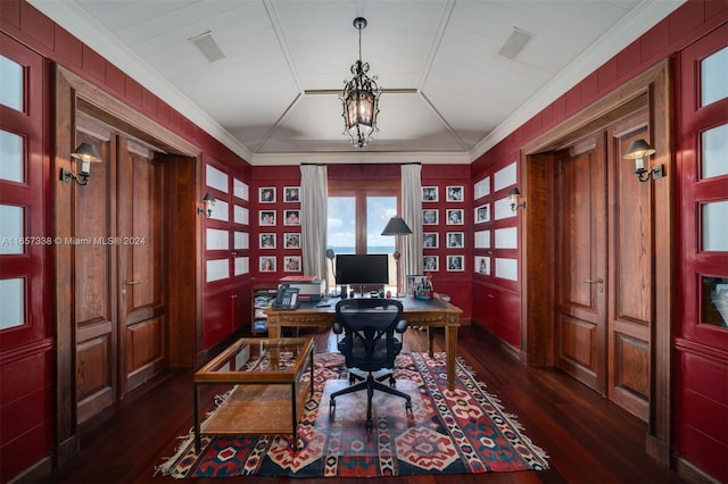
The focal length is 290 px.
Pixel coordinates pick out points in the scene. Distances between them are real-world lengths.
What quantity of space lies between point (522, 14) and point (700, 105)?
142cm

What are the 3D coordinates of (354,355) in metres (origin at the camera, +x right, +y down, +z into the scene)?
(-0.08, 0.99, 2.56)

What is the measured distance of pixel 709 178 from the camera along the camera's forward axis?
5.75ft

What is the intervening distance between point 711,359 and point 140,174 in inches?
197

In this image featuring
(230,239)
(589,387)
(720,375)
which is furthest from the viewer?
(230,239)

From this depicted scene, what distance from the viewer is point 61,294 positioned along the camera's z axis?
78.9 inches

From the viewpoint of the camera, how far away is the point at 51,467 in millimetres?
1945

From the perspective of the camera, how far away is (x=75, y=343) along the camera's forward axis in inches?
83.1

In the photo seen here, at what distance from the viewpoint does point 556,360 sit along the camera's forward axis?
356 cm

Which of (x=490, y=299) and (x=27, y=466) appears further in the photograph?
(x=490, y=299)

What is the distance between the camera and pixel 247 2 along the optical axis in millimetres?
2359

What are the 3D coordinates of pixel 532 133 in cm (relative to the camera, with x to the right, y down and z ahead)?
(204, -131, 354)

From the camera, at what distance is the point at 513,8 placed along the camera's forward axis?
237 centimetres

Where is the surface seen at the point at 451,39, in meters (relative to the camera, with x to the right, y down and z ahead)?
(0.84, -1.95, 2.82)

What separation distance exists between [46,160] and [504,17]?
3591 millimetres

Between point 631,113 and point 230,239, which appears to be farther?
point 230,239

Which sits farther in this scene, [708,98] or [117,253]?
[117,253]

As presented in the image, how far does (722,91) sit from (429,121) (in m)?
3.13

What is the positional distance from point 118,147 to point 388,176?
12.5ft

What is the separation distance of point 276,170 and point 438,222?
3.12m

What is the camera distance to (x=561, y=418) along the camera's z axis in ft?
8.28

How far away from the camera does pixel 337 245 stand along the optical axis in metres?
5.45

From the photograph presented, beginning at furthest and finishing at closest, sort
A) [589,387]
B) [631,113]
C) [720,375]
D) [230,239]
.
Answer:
[230,239] > [589,387] > [631,113] > [720,375]
